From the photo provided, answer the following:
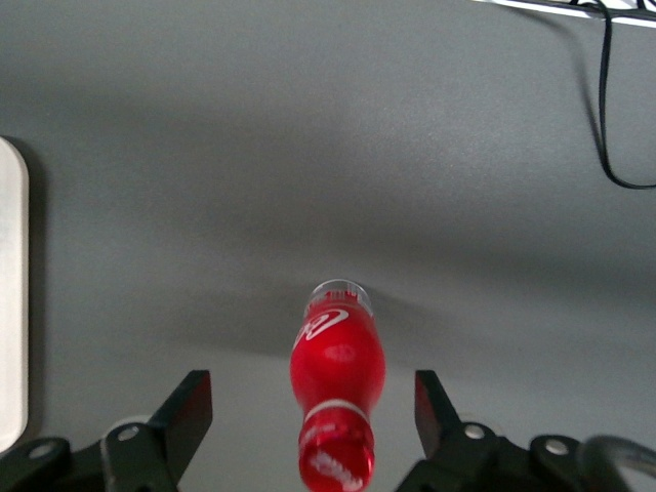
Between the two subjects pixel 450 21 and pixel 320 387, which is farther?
pixel 450 21

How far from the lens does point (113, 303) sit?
1.052 ft

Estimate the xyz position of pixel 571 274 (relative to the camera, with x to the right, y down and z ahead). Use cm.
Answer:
(19.1, 2.2, 31.3)

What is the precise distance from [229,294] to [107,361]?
120 millimetres

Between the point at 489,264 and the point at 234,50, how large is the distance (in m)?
0.256

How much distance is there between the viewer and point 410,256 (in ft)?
1.024

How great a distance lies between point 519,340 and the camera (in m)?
0.321

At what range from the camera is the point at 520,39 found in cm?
29.1

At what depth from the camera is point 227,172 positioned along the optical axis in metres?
0.305

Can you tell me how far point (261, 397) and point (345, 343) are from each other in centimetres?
17.2

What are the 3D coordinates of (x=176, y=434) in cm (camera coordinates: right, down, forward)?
(-4.5, 5.4, 11.3)

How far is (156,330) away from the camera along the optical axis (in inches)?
12.72

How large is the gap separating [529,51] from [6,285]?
449 millimetres

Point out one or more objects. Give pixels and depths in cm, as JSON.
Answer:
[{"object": "coke bottle", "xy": [338, 396], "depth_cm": 15.8}]

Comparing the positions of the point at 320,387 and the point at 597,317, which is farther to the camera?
the point at 597,317

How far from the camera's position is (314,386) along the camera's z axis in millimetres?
171

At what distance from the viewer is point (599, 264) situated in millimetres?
312
